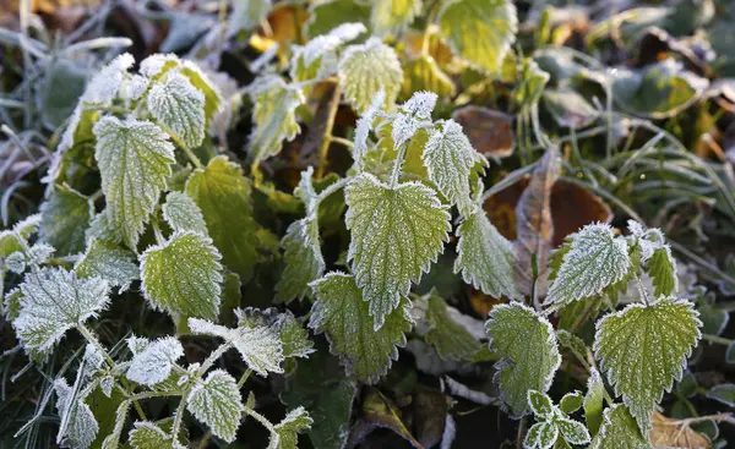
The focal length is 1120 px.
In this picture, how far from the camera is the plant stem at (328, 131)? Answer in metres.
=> Roughly 0.523 metres
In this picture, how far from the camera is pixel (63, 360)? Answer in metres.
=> Roughly 0.477 metres
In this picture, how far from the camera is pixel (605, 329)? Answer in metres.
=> Roughly 0.433 metres
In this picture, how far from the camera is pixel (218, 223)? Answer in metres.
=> Roughly 0.489 metres
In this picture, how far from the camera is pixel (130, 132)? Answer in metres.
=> Roughly 0.453 metres
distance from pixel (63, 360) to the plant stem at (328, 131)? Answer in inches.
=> Roughly 6.2 inches
